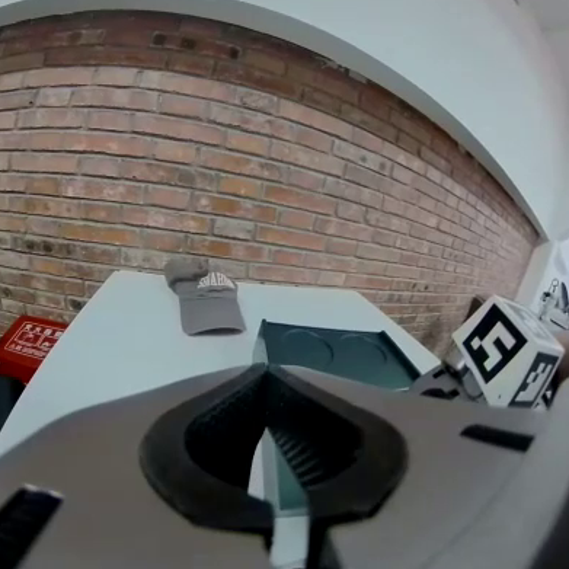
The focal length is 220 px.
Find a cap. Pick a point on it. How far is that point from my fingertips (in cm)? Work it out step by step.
Where the fingertips would meet: pixel (278, 358), depth ≈ 11.0 cm
Cap: pixel (207, 293), depth ≈ 42.4 cm
Forward = object depth - fingertip depth = 42.4 - 11.0 = 31.4 cm
Right of the fingertips ≈ -11.9 cm
Down from the fingertips ≈ 1.8 cm
Distance = sqrt(forward^2 + right^2 + down^2) = sqrt(31.4^2 + (-11.9)^2 + 1.8^2) = 33.6 cm
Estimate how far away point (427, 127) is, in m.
0.64
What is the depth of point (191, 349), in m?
0.36
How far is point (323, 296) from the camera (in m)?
0.69
